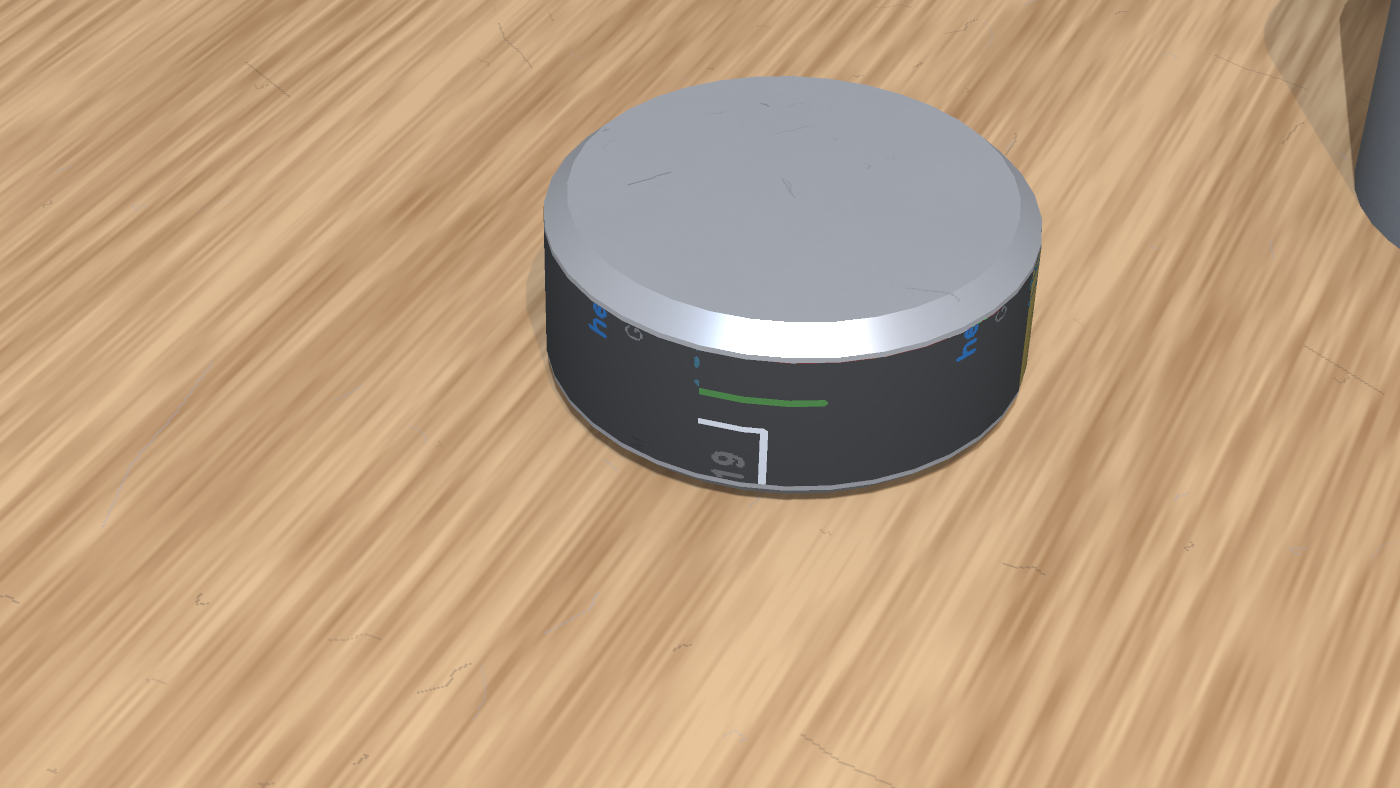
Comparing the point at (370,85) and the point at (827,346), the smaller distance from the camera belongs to the point at (827,346).
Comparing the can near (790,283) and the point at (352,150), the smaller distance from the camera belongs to the can near (790,283).
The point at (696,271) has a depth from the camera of 395 mm.
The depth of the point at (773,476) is 398 mm.
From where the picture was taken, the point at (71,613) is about 379 mm away.
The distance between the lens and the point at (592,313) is 398 mm.
